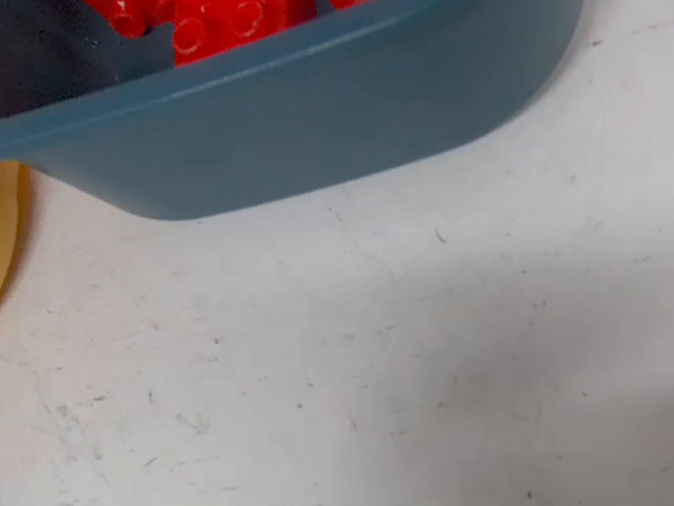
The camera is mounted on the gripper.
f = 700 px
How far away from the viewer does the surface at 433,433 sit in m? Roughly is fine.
0.16 m
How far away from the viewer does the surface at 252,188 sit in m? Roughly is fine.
0.18 m
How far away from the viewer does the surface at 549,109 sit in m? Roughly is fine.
0.17 m
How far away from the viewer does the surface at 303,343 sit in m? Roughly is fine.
0.18 m
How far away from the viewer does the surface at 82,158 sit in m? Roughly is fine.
0.15 m
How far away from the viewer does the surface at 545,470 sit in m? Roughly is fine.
0.15 m
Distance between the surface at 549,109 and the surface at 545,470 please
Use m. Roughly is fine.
0.08 m
